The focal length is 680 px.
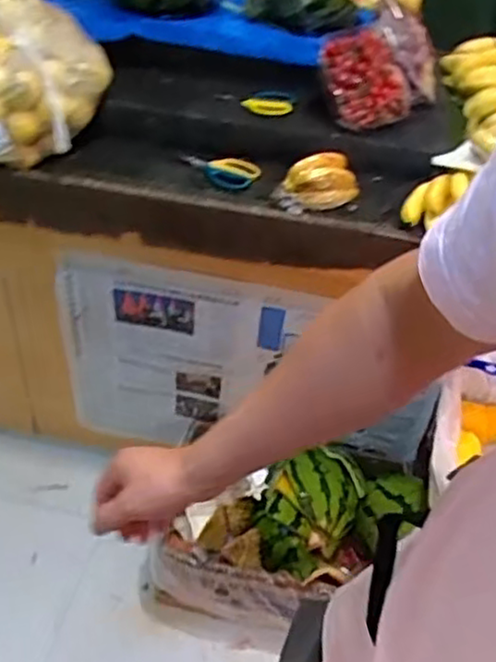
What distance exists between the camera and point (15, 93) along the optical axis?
1011 millimetres

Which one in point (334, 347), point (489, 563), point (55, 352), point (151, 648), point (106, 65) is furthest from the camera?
point (55, 352)

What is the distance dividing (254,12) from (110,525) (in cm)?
94.0

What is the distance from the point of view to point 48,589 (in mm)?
1460

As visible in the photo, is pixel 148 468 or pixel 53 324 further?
pixel 53 324

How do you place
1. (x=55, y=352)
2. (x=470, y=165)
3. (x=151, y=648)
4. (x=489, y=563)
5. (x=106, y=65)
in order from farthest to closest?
(x=55, y=352) > (x=151, y=648) > (x=106, y=65) > (x=470, y=165) > (x=489, y=563)

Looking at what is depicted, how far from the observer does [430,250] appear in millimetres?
364

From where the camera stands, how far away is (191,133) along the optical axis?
1.147m

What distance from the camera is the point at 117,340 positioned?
1.415m

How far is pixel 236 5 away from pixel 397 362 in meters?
0.993

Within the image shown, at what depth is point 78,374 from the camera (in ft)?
4.907

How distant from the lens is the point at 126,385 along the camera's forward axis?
1.487 meters

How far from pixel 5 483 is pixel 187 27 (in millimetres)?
1101

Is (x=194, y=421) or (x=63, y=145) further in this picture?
(x=194, y=421)

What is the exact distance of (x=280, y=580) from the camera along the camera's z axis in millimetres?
1268

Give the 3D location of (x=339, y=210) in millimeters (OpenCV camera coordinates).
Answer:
(141, -188, 1042)

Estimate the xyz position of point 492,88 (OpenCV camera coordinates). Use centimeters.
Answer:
(45.2, -44.9, 123.8)

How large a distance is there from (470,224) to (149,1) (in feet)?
3.435

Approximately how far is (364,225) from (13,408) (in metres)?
1.001

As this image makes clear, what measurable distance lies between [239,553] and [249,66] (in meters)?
0.889

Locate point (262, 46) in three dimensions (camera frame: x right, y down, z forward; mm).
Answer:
(26, -493, 1157)

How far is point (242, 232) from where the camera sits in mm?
1041

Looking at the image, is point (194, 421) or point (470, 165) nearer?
point (470, 165)
